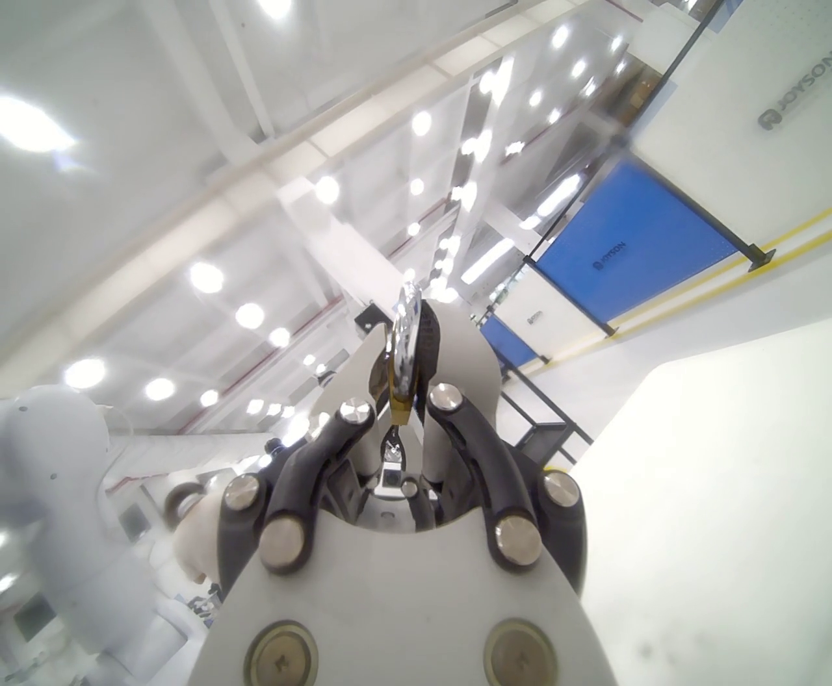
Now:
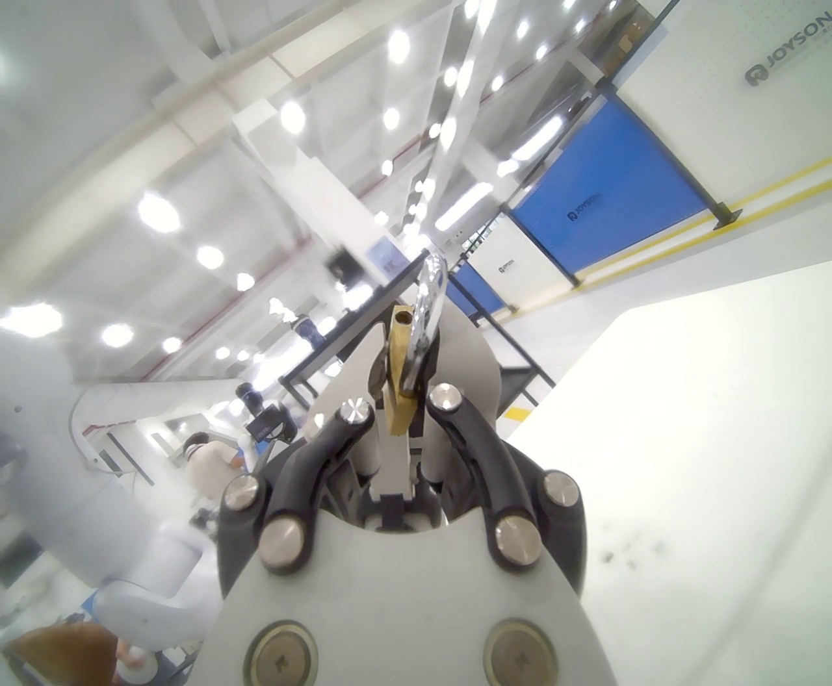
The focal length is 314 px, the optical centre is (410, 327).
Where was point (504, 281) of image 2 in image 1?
[533, 332]
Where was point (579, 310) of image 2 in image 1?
[614, 359]
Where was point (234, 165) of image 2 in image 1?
[275, 232]
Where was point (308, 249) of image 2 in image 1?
[340, 306]
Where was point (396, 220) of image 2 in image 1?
[423, 275]
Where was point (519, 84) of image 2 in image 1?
[535, 147]
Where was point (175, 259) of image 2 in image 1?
[217, 317]
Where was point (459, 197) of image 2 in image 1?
[483, 252]
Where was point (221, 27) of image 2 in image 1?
[266, 117]
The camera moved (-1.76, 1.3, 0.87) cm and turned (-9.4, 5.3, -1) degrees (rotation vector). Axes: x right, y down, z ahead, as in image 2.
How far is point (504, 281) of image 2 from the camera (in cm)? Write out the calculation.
Same point in image 1: (533, 332)
Lens distortion: small
Without the rotation = (533, 332) rotated by (9.4, -5.3, 1) degrees = (502, 283)
Disparity in x = 502 - 504 = -2 px, too small to triangulate
Depth: about 378.7 cm
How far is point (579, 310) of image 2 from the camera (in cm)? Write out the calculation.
Same point in image 1: (614, 359)
Lens distortion: small
Without the rotation = (614, 359) rotated by (9.4, -5.3, 1) degrees = (574, 310)
Disparity in x = 574 - 579 = -5 px, too small to triangulate
Depth: about 253.3 cm
